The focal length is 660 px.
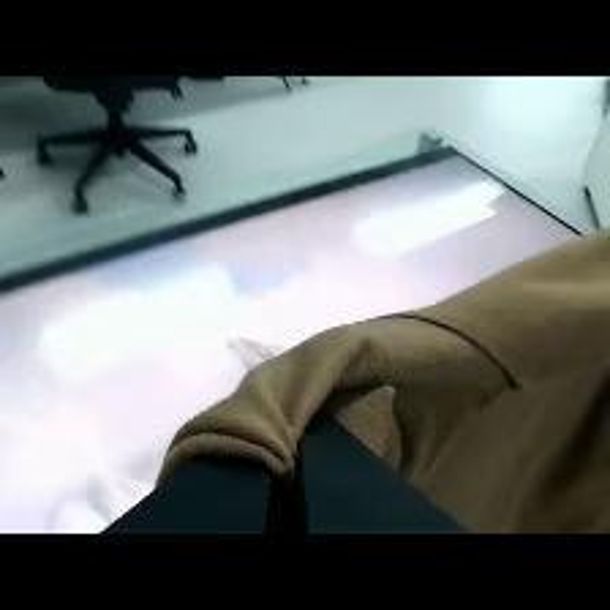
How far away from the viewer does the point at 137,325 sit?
0.99 meters

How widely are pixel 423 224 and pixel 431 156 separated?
260 mm

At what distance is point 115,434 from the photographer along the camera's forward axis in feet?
2.78

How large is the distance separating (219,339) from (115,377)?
0.532 feet

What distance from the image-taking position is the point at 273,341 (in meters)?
0.99

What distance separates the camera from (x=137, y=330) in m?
0.98

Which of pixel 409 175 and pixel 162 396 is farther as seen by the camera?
pixel 409 175

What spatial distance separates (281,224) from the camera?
1206 millimetres

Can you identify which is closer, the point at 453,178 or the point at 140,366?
the point at 140,366

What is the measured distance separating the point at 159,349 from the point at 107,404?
0.388ft

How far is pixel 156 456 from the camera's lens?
82.7 cm

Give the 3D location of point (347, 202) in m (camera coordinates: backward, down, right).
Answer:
(-1.274, -0.220, 0.122)

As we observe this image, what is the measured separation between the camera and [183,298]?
104.4 centimetres

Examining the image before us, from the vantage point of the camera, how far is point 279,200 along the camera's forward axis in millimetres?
1261

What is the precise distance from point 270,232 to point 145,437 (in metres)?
0.48

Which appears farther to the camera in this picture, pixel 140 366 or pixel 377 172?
pixel 377 172

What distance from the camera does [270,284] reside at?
1.08 metres

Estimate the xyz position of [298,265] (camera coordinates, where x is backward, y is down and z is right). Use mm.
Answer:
(-1125, -86, 24)

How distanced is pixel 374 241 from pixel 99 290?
1.613 feet

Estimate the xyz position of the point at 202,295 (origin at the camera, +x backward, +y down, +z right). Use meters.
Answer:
(-1.051, -0.032, -0.131)

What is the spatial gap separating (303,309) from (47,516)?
1.591 ft
